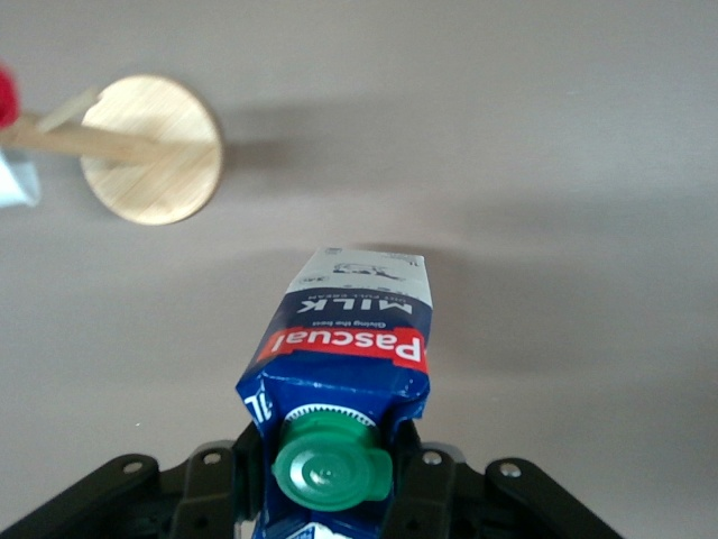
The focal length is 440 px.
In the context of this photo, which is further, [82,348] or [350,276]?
[82,348]

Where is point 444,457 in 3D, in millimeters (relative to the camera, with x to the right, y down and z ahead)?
(22, 49, 116)

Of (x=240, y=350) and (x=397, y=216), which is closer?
(x=397, y=216)

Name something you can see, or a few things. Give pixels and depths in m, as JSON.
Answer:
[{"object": "milk", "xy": [350, 371], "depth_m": 0.136}]

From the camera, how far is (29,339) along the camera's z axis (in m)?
0.426

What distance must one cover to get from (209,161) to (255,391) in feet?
0.952

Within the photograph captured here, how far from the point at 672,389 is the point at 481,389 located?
17.2 centimetres

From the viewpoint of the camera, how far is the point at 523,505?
96mm

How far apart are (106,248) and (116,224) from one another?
0.026 metres

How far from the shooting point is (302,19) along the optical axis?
1.166ft

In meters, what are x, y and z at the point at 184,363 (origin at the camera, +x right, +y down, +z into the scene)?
(-0.173, 0.086, 0.420)

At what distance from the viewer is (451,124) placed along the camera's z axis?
36.3 cm

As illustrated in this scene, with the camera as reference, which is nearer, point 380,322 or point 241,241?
point 380,322

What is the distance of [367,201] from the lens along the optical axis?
1.246ft

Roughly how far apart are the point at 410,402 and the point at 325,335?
0.122 ft

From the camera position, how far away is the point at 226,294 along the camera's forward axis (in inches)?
15.90

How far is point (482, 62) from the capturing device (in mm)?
352

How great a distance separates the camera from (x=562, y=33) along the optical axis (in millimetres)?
345
